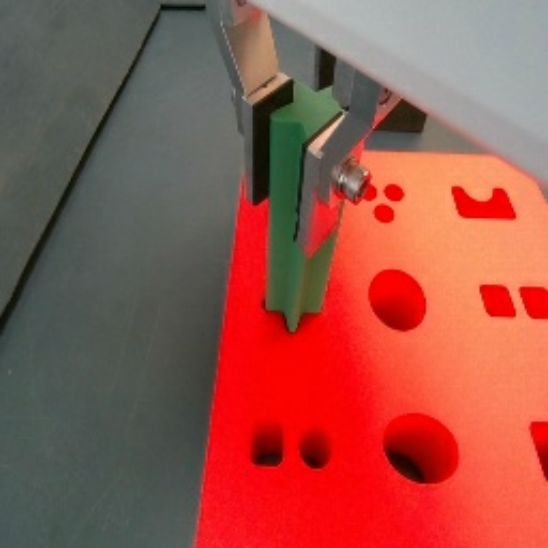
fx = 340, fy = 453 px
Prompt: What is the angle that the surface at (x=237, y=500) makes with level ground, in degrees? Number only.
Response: 3

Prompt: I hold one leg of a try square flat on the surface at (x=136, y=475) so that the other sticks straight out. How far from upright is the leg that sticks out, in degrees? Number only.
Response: 0

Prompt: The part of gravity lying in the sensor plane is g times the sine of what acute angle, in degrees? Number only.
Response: 38

